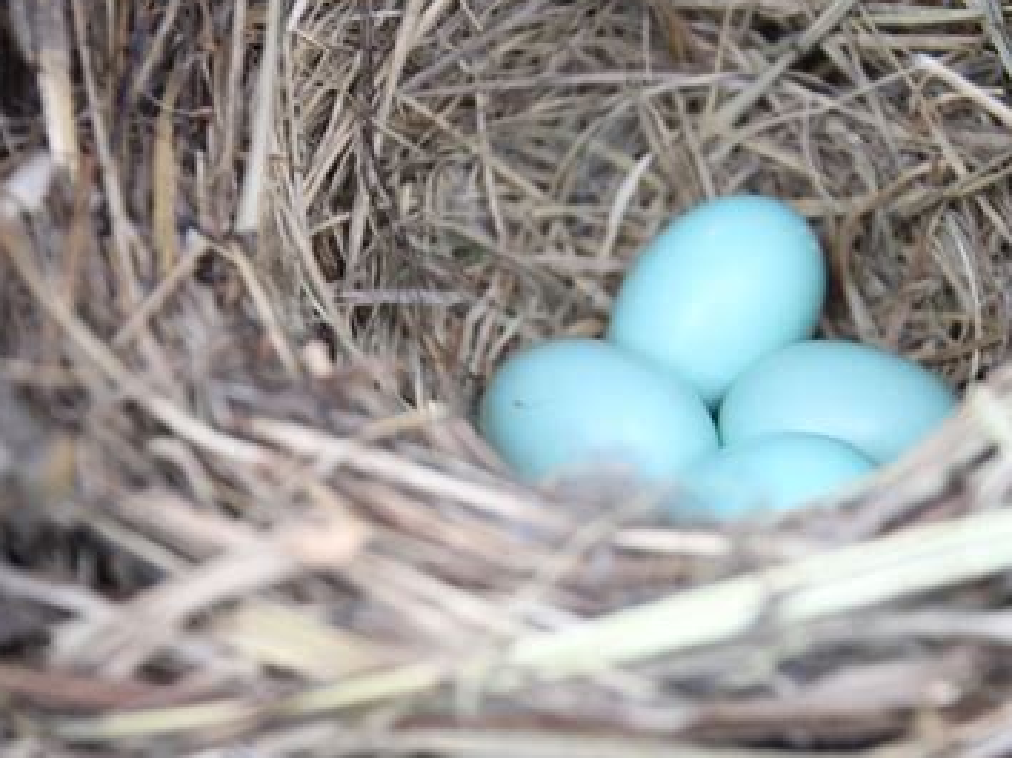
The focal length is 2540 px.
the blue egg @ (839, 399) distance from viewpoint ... 0.222 m
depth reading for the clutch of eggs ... 0.233 m
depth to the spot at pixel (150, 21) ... 0.218 m
